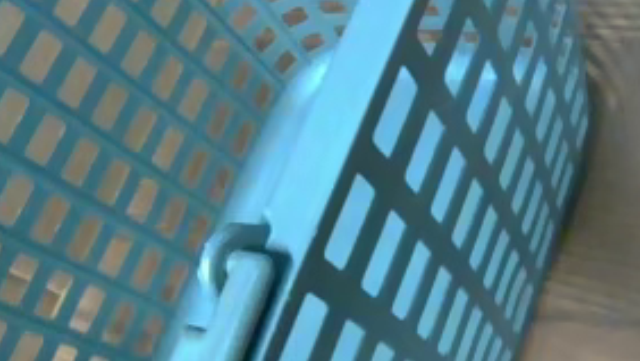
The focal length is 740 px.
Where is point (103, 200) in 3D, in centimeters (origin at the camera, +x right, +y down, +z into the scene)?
(-12.0, 1.3, 44.4)

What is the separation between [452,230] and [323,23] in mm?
295

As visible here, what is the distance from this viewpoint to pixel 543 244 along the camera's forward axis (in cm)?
38.6

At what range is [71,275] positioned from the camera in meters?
0.429

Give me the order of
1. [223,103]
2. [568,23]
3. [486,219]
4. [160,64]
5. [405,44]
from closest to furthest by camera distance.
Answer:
1. [405,44]
2. [486,219]
3. [568,23]
4. [160,64]
5. [223,103]

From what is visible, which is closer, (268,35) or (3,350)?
(3,350)

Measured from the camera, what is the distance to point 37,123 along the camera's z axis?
1.348 feet

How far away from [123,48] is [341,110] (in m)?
0.309

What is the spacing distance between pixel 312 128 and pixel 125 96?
30.4cm

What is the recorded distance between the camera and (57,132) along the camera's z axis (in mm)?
423

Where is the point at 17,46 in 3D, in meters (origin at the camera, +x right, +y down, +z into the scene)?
(-0.145, -0.064, 0.401)

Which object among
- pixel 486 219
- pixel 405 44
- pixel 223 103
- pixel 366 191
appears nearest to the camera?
pixel 405 44

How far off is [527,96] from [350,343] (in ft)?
0.490

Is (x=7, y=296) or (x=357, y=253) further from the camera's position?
(x=7, y=296)

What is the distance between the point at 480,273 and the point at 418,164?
9.1 centimetres

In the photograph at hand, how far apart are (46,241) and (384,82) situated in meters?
0.296

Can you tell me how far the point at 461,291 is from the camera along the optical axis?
0.280 m

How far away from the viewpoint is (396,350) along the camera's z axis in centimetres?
23.2

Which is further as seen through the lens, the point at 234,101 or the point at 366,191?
the point at 234,101

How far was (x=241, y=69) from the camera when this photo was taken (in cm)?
51.8

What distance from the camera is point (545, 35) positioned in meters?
0.313

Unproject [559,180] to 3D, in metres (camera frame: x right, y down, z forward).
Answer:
(0.129, -0.001, 0.387)

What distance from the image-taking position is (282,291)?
15.3 centimetres
